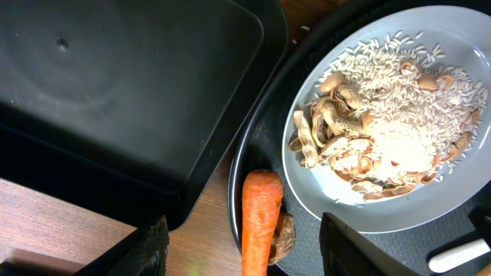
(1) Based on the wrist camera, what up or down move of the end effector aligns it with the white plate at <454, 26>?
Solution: 67 millimeters up.
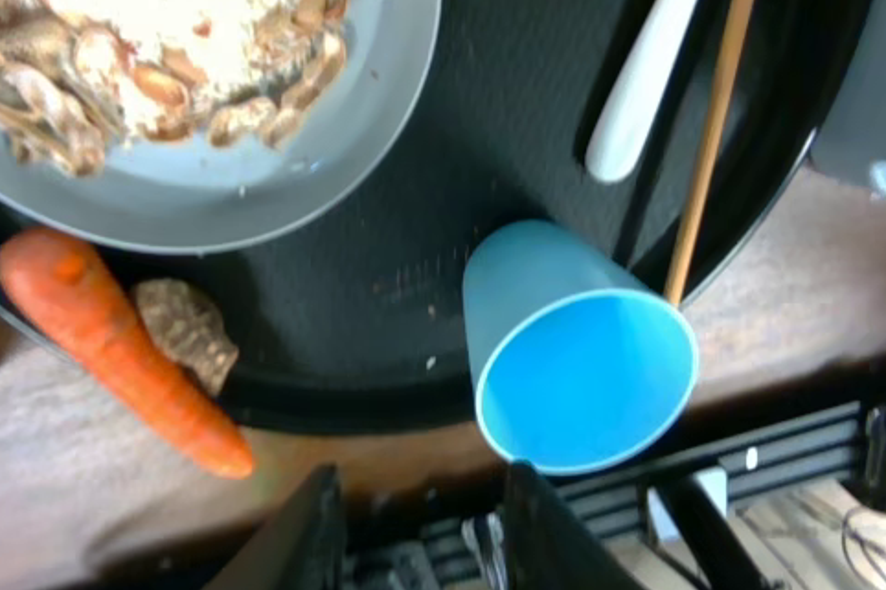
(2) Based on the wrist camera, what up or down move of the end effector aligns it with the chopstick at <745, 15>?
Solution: 64 millimeters up.
